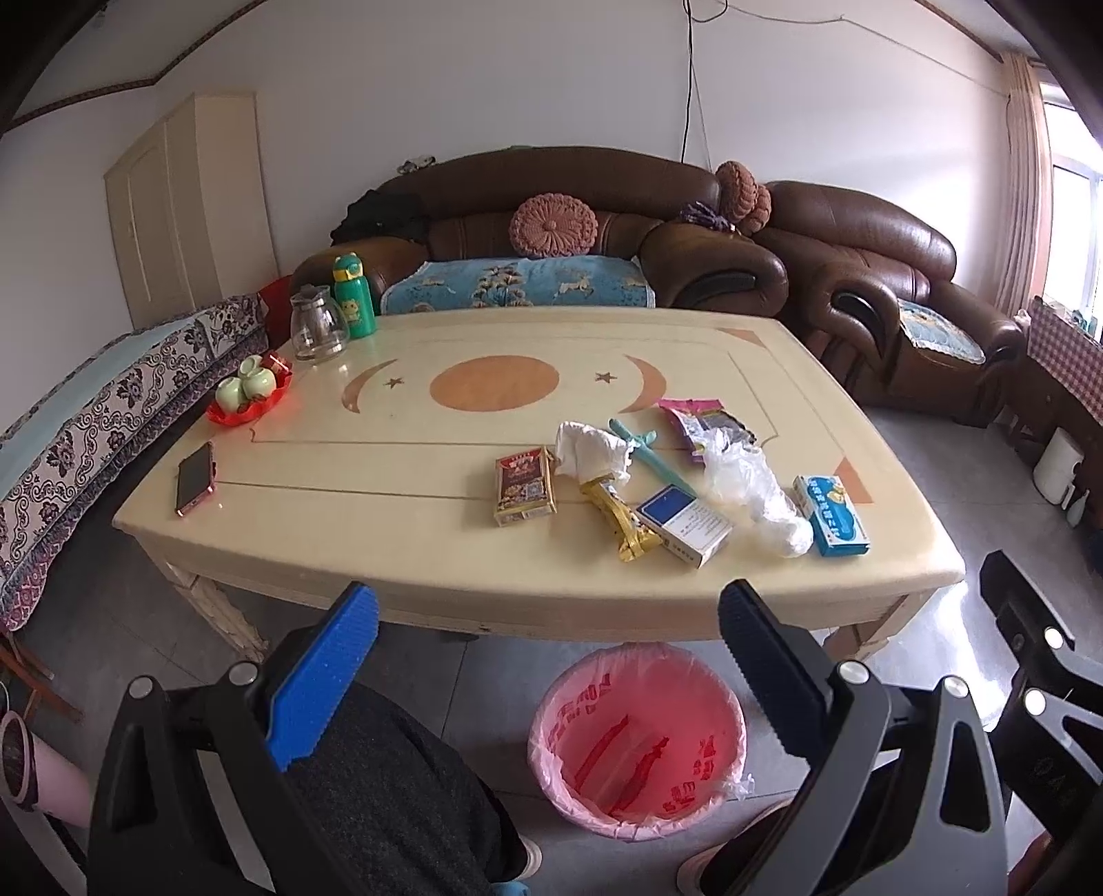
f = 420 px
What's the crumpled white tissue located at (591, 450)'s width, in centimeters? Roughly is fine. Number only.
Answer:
6
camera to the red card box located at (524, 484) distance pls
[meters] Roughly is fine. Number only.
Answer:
0.43
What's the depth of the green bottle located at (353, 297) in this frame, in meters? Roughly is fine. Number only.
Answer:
0.83
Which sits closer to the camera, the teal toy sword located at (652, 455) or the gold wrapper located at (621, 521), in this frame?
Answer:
gold wrapper
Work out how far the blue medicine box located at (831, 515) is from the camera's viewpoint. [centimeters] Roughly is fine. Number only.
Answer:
38
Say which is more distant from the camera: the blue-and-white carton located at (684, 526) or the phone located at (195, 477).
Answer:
phone
